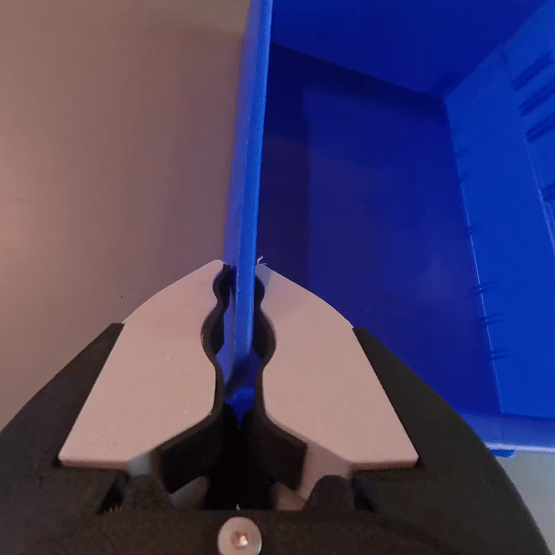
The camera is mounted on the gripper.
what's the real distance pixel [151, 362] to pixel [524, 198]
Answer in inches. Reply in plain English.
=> Somewhere around 10.5 in.
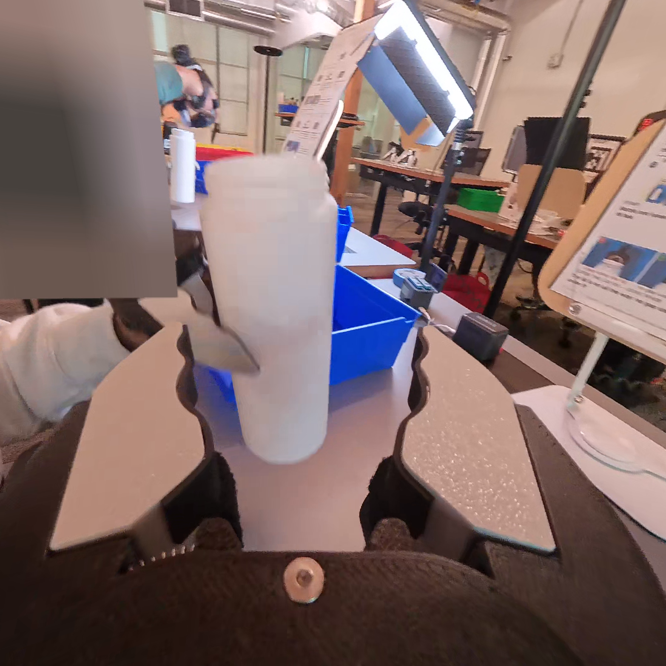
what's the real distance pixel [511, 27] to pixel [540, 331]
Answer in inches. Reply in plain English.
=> Somewhere around 191.3 in.
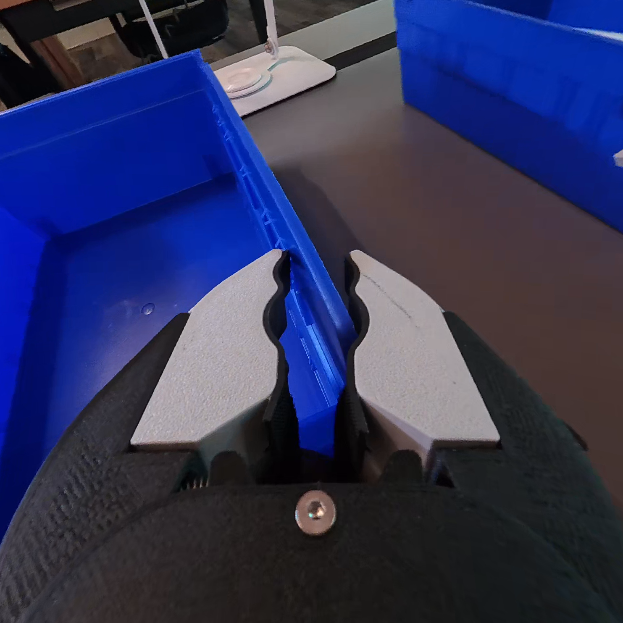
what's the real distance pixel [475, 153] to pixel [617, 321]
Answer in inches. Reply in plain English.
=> Somewhere around 6.8 in.
